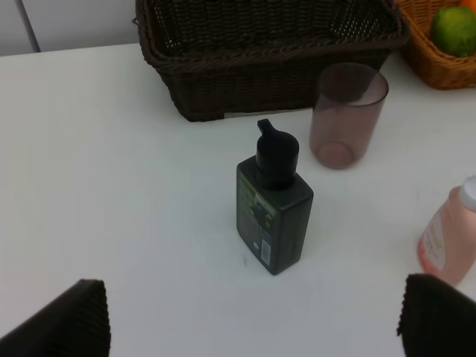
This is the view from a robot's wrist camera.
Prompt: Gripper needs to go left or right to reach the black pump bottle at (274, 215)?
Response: right

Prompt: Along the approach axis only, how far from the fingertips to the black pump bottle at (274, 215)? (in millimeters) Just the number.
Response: 203

